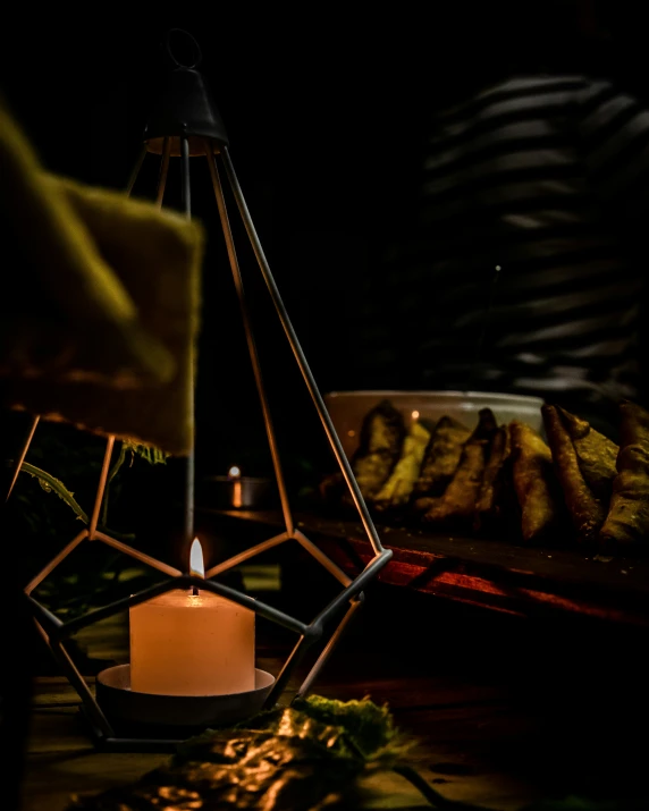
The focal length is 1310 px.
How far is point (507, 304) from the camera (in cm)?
143.3
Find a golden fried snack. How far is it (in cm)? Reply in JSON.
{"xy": [572, 479], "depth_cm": 88.4}
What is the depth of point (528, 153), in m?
1.437
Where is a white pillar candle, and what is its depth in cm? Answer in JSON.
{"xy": [192, 645], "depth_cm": 70.7}
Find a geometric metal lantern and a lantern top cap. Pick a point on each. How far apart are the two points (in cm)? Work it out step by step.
Geometric metal lantern: at (208, 143), depth ≈ 72.9 cm
Lantern top cap: at (184, 102), depth ≈ 70.2 cm
Offset across the image ≈ 2.0 cm
Depth offset = 72.9 − 70.2 = 2.7 cm
Straight-line distance = √(offset across the image² + depth offset²) = √(2.0² + 2.7²) = 3.4 cm
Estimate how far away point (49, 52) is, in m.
1.444
